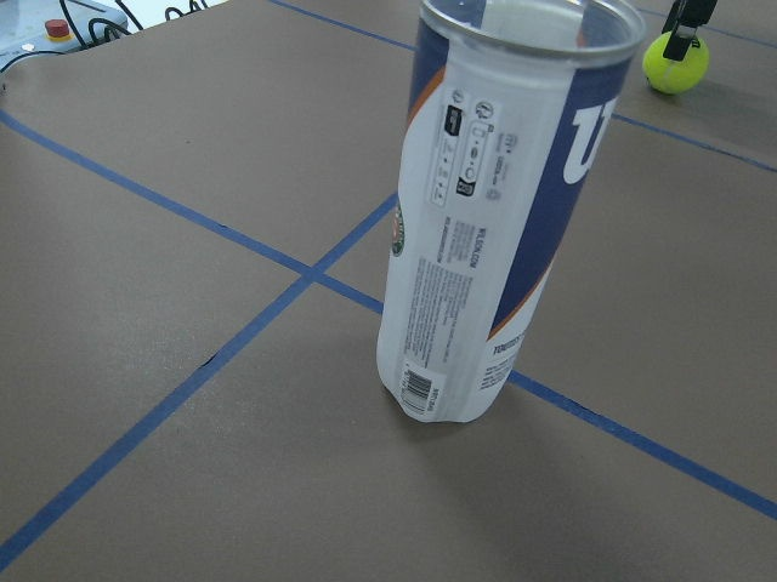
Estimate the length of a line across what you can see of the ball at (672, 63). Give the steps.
True span: about 6.7 cm
Edges: (644, 59), (706, 69)
Span in pixels = sqrt((706 - 644)^2 + (69 - 59)^2) = 63 px
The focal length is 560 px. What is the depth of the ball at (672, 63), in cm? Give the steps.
Distance from the camera = focal length * true span / span in pixels = 560 * 6.7 / 63 = 59.6 cm
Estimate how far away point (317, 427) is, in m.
0.306
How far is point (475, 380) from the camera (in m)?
0.277
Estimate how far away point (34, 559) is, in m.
0.247
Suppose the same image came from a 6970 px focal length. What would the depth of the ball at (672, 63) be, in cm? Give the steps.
Distance from the camera = focal length * true span / span in pixels = 6970 * 6.7 / 63 = 741.3 cm
